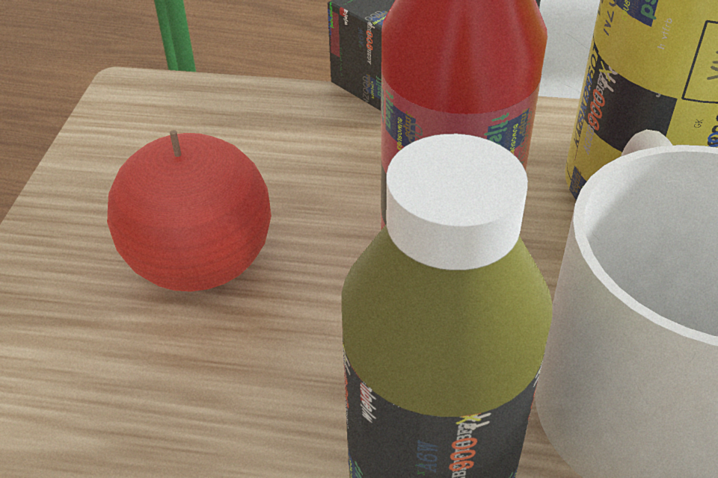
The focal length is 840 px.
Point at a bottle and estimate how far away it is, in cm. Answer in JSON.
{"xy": [444, 319], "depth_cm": 18.4}
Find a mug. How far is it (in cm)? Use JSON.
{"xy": [621, 352], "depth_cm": 22.5}
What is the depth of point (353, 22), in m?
0.39
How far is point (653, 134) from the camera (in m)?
0.28
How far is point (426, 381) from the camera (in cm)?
18.9
